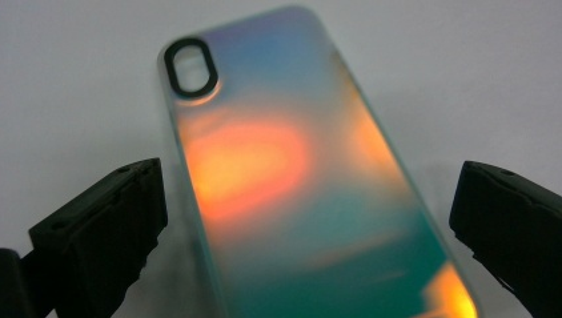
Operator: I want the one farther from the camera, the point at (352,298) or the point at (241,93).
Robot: The point at (241,93).
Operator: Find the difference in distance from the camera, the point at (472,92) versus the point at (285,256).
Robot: 4.1 centimeters.
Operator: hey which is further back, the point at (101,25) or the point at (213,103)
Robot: The point at (101,25).
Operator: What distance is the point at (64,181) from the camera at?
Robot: 11.3 centimeters.
